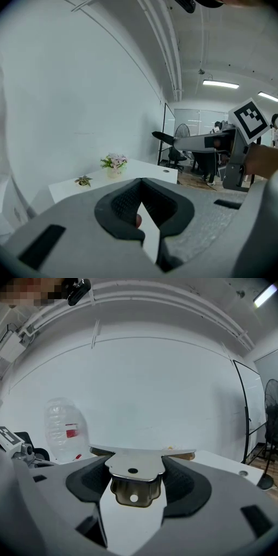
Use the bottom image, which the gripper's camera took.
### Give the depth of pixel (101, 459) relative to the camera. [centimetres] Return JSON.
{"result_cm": 7.6}

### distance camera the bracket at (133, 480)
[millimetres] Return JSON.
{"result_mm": 57}

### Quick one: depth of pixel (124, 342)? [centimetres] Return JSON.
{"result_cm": 78.7}

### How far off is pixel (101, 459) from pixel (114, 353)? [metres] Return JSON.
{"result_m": 1.053}

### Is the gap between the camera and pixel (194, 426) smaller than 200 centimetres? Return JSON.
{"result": true}

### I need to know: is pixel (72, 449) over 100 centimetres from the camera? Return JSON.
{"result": false}

